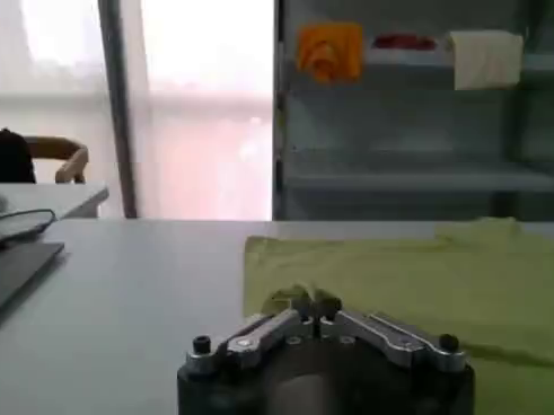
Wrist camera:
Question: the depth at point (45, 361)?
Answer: 0.300 m

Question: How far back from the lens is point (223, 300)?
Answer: 0.384 m

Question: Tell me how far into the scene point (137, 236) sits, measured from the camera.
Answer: 0.541 m

